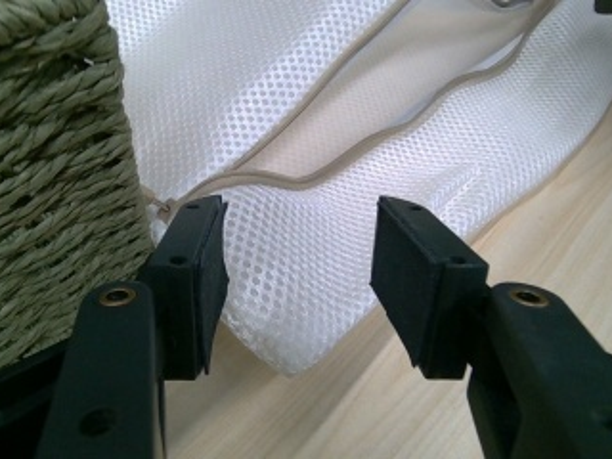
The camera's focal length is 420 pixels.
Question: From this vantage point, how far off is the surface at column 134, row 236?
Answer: I'd estimate 14.0 centimeters.

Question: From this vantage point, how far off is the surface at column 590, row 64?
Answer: I'd estimate 28.5 centimeters.

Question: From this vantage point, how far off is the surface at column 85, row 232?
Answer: I'd estimate 12.0 centimeters.

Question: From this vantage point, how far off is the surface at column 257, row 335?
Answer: I'd estimate 12.9 centimeters.

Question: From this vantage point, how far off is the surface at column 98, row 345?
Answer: I'd estimate 5.9 centimeters.

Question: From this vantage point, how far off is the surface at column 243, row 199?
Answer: I'd estimate 15.6 centimeters.

